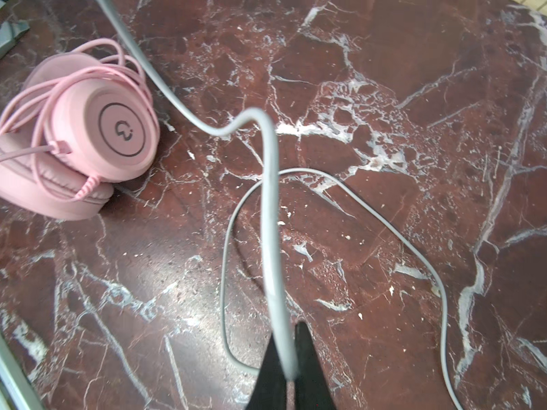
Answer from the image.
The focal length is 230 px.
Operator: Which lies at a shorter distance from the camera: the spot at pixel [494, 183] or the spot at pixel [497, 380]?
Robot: the spot at pixel [497, 380]
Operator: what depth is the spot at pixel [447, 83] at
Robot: about 26.3 centimeters
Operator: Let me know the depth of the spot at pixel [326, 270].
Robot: about 24.7 centimeters
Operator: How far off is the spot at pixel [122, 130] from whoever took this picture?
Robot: about 25.8 centimeters
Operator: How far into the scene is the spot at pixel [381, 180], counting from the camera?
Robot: about 25.5 centimeters
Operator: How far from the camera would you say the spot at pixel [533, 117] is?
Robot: about 23.8 centimeters
